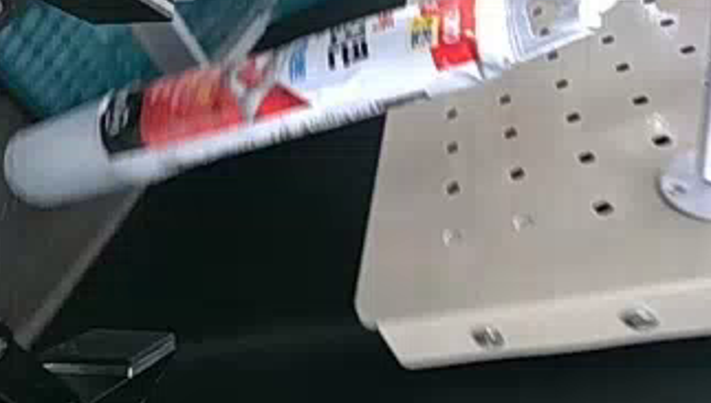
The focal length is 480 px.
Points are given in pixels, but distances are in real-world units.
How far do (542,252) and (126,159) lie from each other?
147 millimetres

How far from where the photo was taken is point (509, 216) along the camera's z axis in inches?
7.38

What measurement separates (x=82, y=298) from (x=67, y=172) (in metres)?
0.21

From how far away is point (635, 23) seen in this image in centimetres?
23.9

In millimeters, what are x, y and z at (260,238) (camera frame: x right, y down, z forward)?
(-58, 23, 306)

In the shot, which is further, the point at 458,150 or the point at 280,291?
the point at 280,291

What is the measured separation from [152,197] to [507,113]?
0.32 m

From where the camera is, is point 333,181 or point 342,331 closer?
point 342,331

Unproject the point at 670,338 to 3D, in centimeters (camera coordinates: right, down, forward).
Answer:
(10.7, 4.7, 15.7)

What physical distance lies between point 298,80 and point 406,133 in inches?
5.21

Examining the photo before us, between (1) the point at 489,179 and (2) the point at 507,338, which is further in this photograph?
(1) the point at 489,179

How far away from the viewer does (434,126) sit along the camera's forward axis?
0.25 m

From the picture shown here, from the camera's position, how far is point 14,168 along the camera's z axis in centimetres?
18.5

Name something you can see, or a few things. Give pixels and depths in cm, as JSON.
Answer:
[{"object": "tube", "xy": [285, 95], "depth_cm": 13.4}]

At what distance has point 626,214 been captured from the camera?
0.16m

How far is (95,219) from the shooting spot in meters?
0.41

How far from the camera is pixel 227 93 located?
0.14 metres

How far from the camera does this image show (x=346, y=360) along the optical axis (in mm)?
215
